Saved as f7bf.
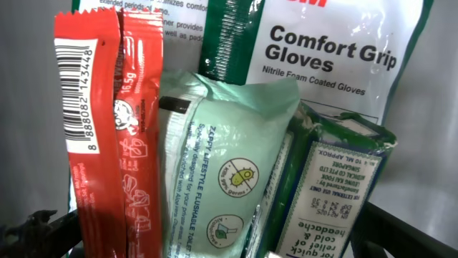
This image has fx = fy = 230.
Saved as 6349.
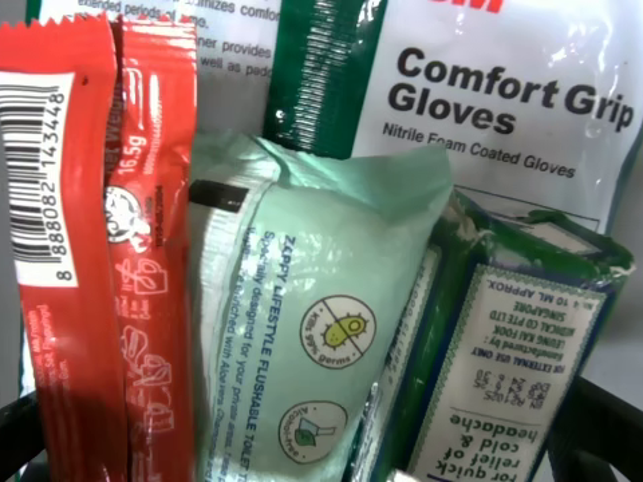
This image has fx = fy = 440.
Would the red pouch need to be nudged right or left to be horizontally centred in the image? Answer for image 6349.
right
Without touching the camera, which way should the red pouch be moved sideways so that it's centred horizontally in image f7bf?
right
